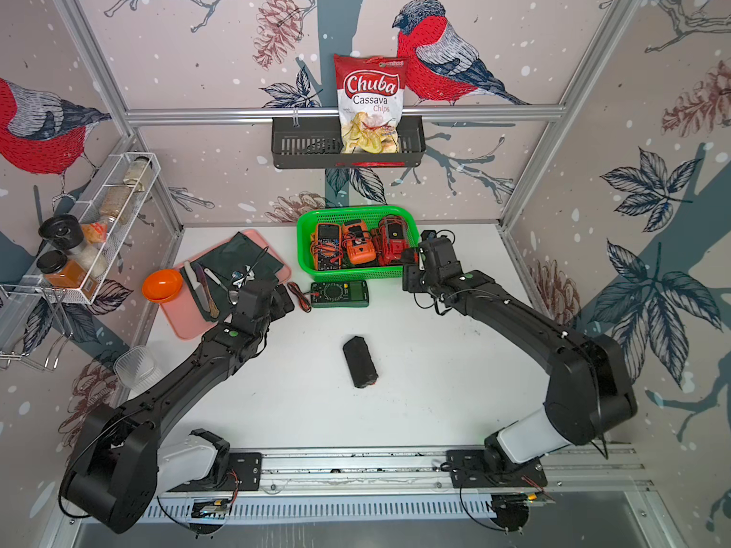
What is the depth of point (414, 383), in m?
0.872
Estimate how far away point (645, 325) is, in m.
0.740
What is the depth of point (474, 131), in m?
1.037
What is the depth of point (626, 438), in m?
0.799
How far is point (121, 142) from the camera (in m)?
0.952
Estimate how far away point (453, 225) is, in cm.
124.5
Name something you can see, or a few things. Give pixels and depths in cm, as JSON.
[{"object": "black rectangular case", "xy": [363, 371], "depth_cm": 87.0}, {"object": "small orange-black multimeter", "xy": [326, 240], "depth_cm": 105.9}, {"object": "large orange multimeter", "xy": [360, 247], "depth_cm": 104.5}, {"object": "white wire spice rack", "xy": [90, 233], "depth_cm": 69.5}, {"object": "knife on cutting board", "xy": [196, 274], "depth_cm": 108.5}, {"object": "orange plastic bowl", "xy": [163, 285], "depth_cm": 103.1}]
